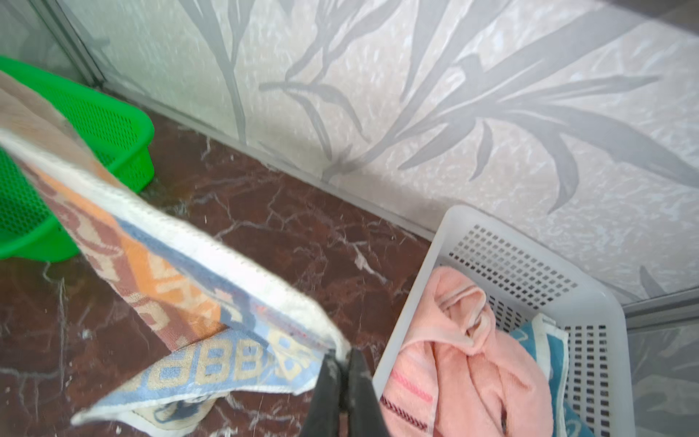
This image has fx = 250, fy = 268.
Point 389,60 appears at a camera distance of 32.1 cm.
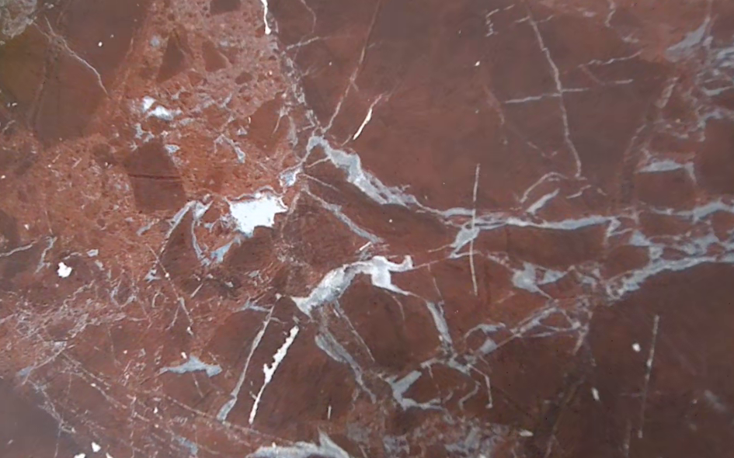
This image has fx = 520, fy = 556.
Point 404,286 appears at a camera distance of 18.1 cm.
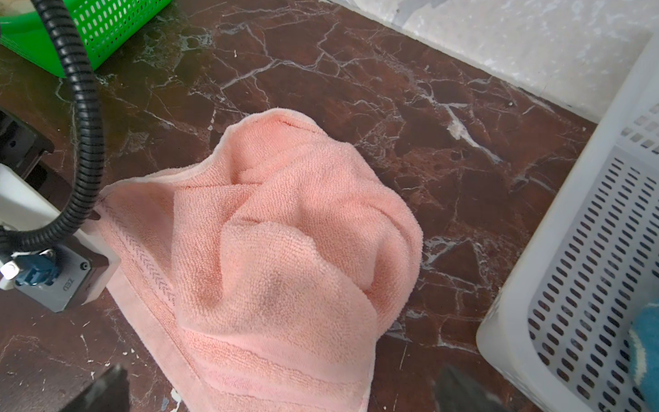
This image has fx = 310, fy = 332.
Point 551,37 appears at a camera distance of 40.1 cm.
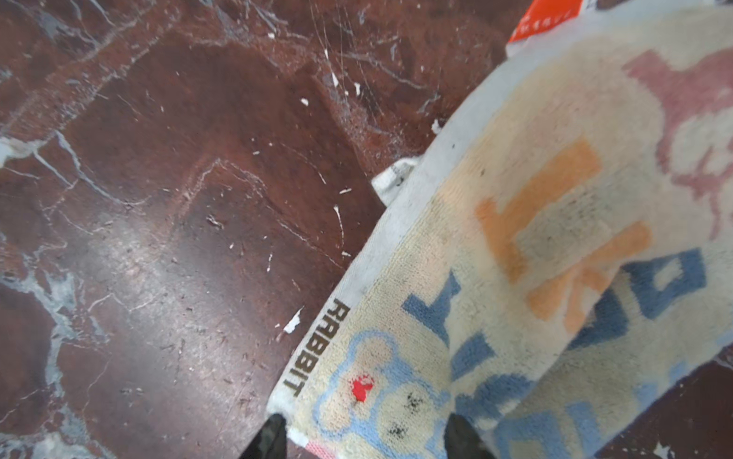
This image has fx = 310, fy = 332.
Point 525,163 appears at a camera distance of 10.9 cm.
